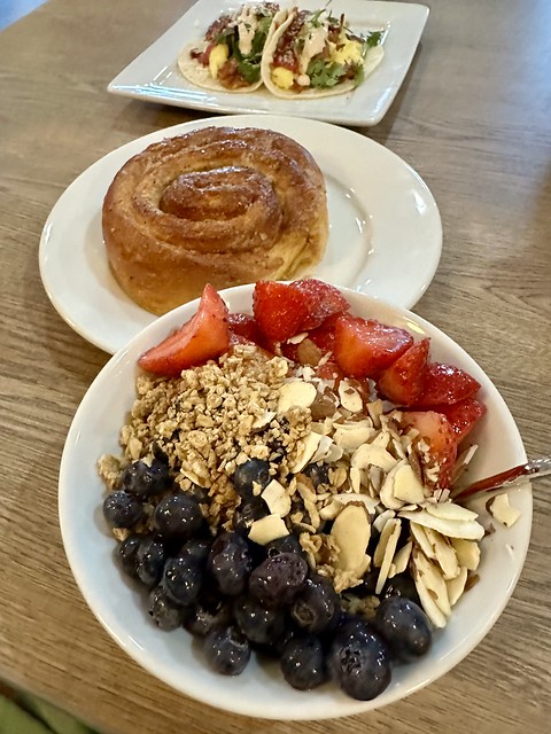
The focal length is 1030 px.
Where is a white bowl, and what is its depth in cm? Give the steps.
Position in the image: (262, 678)
Endpoints: (62, 526), (524, 557)
Apparent span = sqrt((524 - 62)^2 + (557 - 526)^2) = 463 px
Real span ≈ 16.0 cm
Distance from the camera = focal length * real span / apparent span = 1030 * 16.0 / 463 = 35.6 cm
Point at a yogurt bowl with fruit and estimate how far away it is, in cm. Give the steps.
Position in the image: (294, 502)
Endpoints: (63, 458), (525, 544)
Apparent span = sqrt((525 - 63)^2 + (544 - 458)^2) = 470 px
Real span ≈ 16.7 cm
Distance from the camera = focal length * real span / apparent span = 1030 * 16.7 / 470 = 36.6 cm
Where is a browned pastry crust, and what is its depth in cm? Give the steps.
Position in the image: (212, 215)
Endpoints: (107, 242), (323, 187)
Apparent span = sqrt((323 - 107)^2 + (242 - 187)^2) = 223 px
Real span ≈ 11.5 cm
Distance from the camera = focal length * real span / apparent span = 1030 * 11.5 / 223 = 53.1 cm
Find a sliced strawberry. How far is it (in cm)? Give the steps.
Position in the image: (192, 338)
Endpoints: (154, 373), (226, 307)
Apparent span = sqrt((226 - 154)^2 + (373 - 307)^2) = 98 px
Real span ≈ 3.8 cm
Distance from the camera = focal length * real span / apparent span = 1030 * 3.8 / 98 = 39.9 cm
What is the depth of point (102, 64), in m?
0.741
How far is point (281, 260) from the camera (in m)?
0.527
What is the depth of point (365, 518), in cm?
36.0
